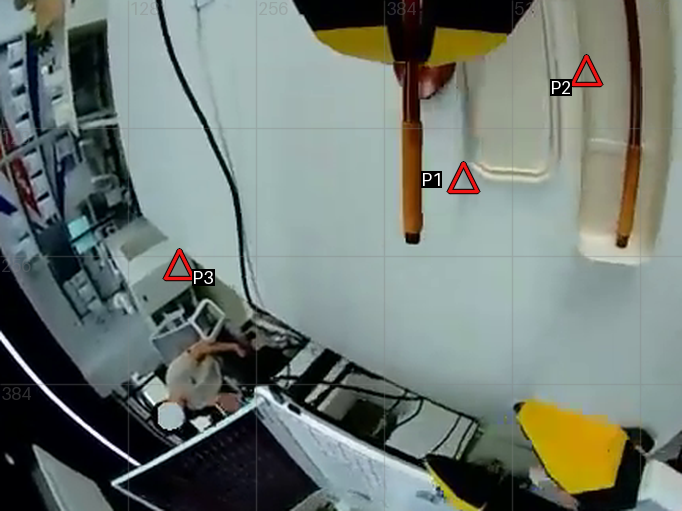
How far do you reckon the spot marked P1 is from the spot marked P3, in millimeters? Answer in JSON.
{"result_mm": 3331}

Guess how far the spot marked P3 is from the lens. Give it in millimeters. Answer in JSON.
{"result_mm": 3056}

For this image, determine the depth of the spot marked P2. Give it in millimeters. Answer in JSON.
{"result_mm": 117}

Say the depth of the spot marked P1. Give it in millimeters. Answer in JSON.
{"result_mm": 202}

